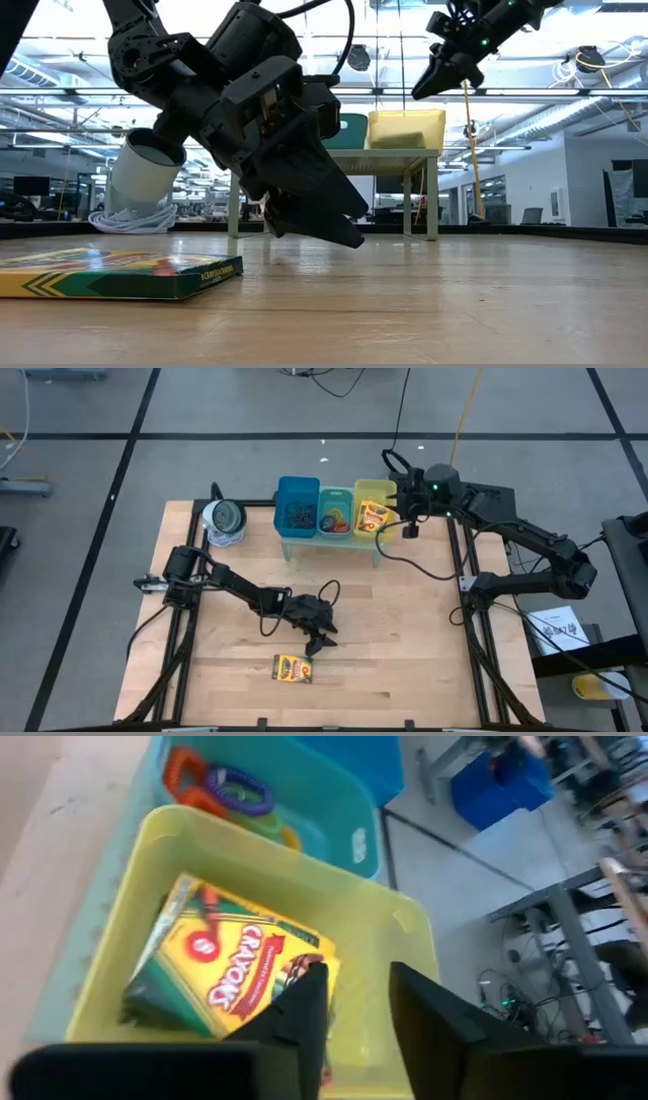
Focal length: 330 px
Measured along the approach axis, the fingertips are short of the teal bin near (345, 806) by 205 mm.
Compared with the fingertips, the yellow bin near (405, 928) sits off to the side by 50 mm right.
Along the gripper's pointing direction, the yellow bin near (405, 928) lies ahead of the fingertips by 134 mm.
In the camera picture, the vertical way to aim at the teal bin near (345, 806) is up.
